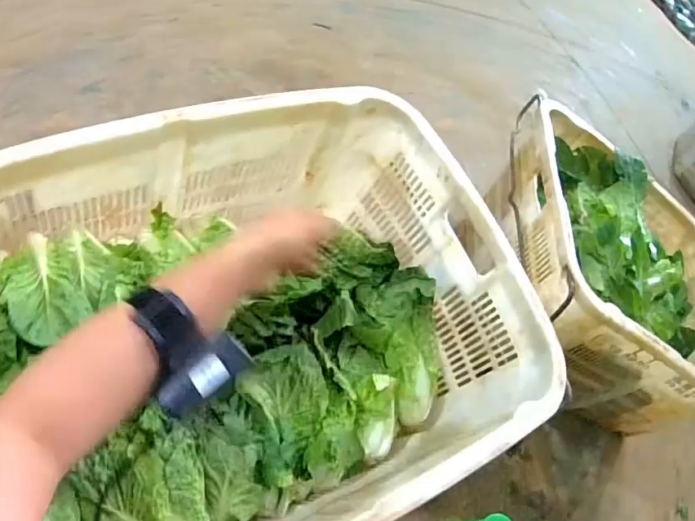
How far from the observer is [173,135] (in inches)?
20.86

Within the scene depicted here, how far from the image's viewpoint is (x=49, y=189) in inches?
19.03

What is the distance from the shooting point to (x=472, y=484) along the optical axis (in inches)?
34.76

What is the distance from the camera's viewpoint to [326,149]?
2.334 ft

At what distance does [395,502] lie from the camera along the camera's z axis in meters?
0.409

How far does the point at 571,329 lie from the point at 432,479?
42.0cm

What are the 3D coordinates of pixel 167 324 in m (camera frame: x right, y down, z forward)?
(-0.122, 0.043, 0.325)

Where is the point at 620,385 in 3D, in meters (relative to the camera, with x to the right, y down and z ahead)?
(0.605, 0.227, 0.937)

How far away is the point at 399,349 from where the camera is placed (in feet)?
2.298

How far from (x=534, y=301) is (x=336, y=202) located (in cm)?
37.2

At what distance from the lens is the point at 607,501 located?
3.416 feet

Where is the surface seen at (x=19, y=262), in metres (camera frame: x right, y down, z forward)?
(-0.347, -0.007, 0.455)

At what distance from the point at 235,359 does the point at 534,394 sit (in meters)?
0.414

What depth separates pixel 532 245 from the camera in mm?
803

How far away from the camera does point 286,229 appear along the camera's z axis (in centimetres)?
39.8
